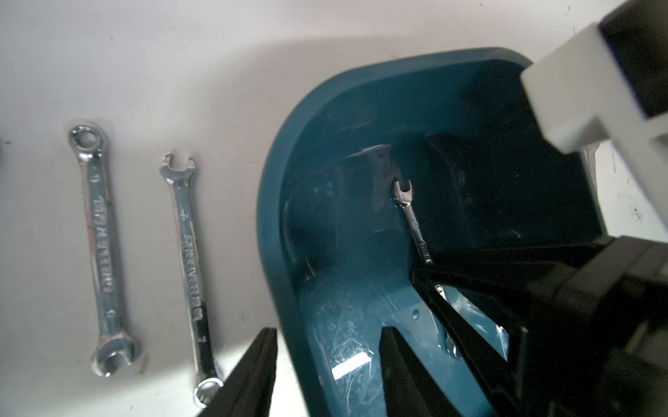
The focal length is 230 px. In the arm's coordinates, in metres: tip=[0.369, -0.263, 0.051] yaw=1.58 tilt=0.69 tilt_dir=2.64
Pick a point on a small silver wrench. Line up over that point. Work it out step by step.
Small silver wrench: at (404, 196)
Where the gripper would land: (308, 312)
Gap right in the image ≈ 0.059 m
Gap up in the image ≈ 0.060 m
Image right, in the arm's axes = (cos(yaw), sin(yaw)) = (cos(1.58), sin(1.58)) = (-0.009, 1.000)
Image up, in the arm's axes = (-sin(yaw), cos(yaw)) = (-1.000, -0.009)
Move = gap right × image right + gap up × image up = 0.059 × (-0.009, 1.000) + 0.060 × (-1.000, -0.009) = (-0.061, 0.058) m
Goal = tip + move = (0.369, -0.263) + (-0.061, 0.058) = (0.308, -0.205) m
Distance to move = √((-0.061)² + 0.058²) = 0.084 m
Already lined up (within 0.02 m)? 0.084 ≥ 0.02, so no
